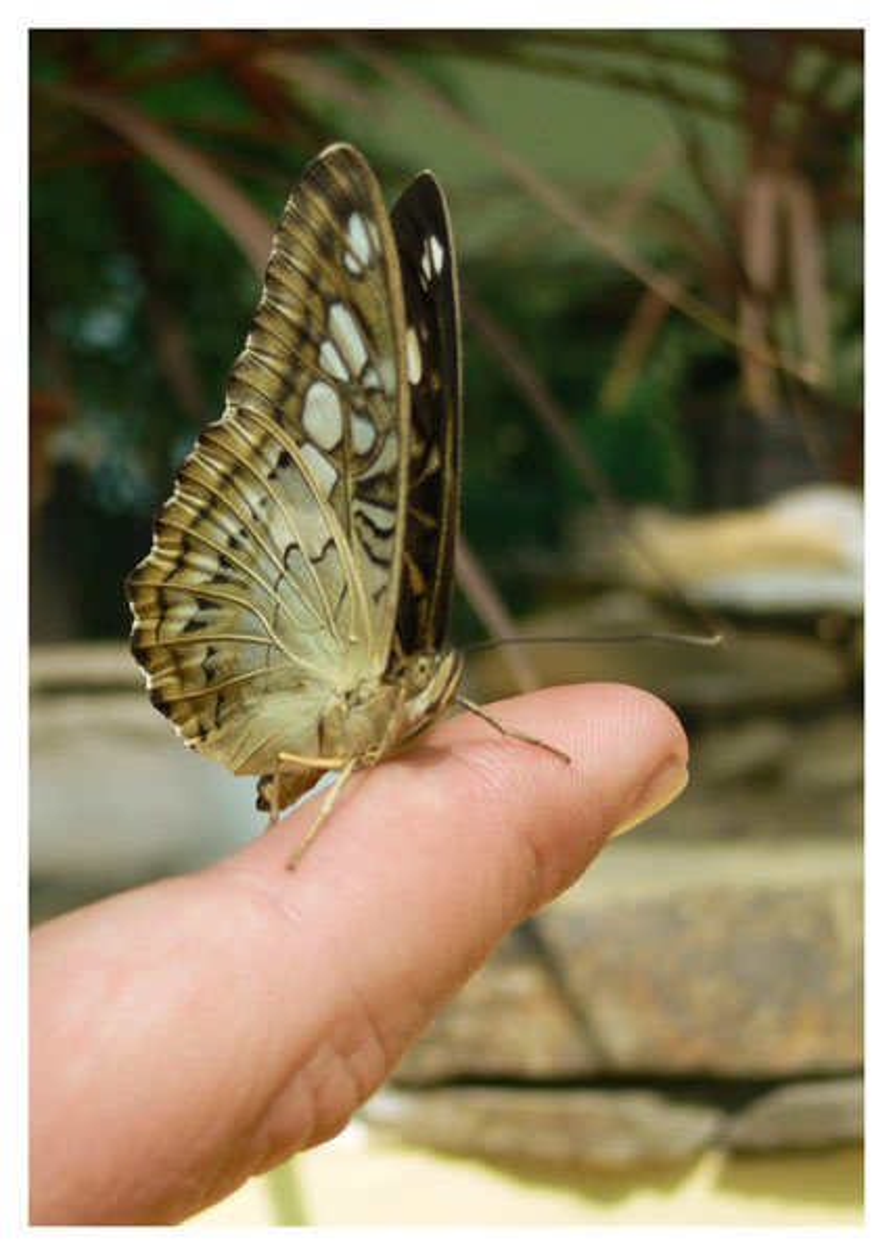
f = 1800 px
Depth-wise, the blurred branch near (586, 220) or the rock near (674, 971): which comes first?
That would be the blurred branch.
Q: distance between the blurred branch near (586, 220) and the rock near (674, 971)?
About 14.2 inches apart.
